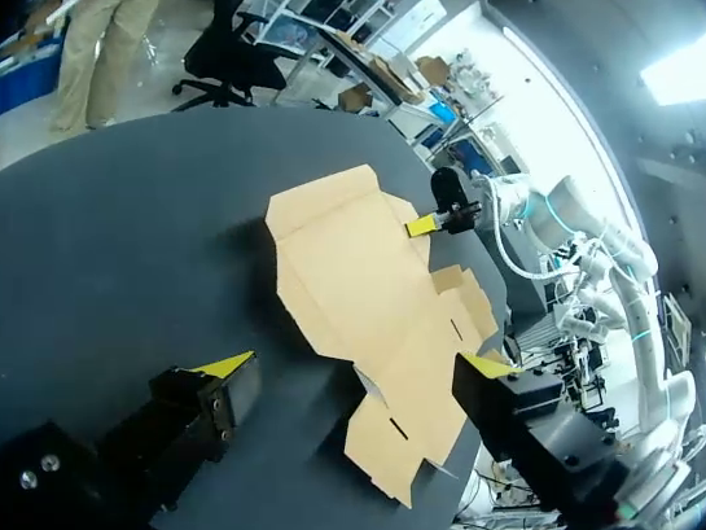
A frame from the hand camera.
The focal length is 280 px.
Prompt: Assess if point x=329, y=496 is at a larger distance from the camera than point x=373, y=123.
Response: nope

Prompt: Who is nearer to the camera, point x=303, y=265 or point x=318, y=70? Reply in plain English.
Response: Point x=303, y=265 is the nearer one.

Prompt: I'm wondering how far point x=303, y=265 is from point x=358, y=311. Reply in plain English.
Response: I'd say 3 inches.

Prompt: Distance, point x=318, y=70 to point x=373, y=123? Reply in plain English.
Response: Close to 116 inches.

